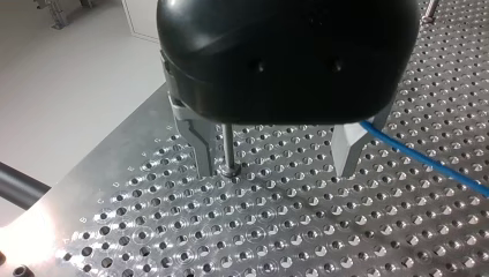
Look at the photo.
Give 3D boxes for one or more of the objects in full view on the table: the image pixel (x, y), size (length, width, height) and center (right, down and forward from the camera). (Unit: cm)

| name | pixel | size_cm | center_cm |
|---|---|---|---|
| metal rod | [227, 130] | [0.8, 0.4, 5.8] | [-1.3, 1.1, 30.1] |

